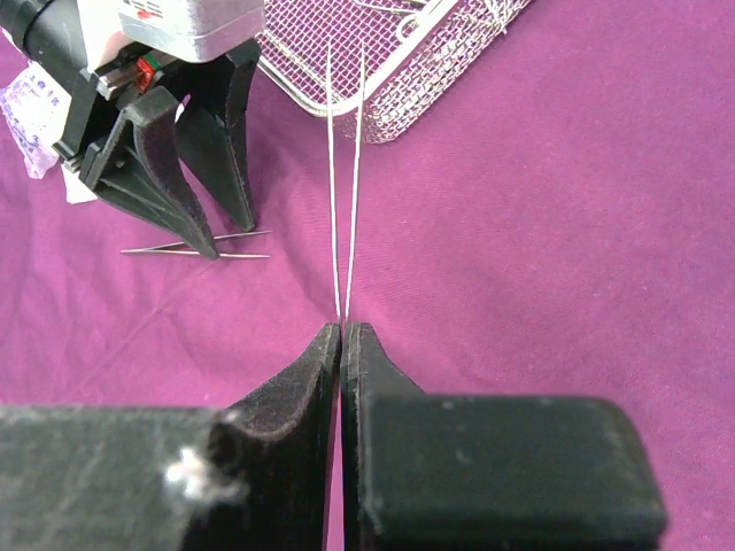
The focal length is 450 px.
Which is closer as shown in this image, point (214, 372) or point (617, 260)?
point (617, 260)

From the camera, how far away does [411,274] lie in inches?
10.47

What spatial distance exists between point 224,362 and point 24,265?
227 mm

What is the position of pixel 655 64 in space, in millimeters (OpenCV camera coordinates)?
(152, -114, 237)

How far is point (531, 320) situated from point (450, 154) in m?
0.108

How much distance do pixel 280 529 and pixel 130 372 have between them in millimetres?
319

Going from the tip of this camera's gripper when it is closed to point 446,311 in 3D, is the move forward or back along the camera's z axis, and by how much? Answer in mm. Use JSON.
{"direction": "forward", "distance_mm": 106}

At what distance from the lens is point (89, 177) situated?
24.4 centimetres

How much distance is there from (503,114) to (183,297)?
245mm

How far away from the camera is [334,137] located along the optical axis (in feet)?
0.970

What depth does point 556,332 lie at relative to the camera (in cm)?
23.5

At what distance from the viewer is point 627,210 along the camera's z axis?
23.2cm

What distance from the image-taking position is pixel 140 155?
205mm

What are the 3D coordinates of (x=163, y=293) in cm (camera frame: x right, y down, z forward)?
(-14.9, 1.0, 32.8)

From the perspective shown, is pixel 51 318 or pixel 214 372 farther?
pixel 51 318

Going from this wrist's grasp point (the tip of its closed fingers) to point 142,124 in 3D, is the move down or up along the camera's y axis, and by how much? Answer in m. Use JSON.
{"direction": "up", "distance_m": 0.082}

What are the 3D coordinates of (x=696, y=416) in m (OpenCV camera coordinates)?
(0.153, 0.064, 0.208)

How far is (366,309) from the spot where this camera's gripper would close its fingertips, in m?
0.122

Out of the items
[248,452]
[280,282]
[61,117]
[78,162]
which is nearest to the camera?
[248,452]

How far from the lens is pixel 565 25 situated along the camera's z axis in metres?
0.257

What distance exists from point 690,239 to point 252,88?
29.1 centimetres

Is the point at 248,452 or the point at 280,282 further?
the point at 280,282

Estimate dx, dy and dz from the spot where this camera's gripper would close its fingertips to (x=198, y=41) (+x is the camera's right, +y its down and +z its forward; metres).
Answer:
(-0.051, -0.100, 0.007)

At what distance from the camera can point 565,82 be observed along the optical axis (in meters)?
0.253

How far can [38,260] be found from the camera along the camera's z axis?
380 millimetres

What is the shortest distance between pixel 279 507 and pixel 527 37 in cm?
28.9

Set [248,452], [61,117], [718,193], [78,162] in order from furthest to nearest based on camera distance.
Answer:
[61,117] → [78,162] → [718,193] → [248,452]
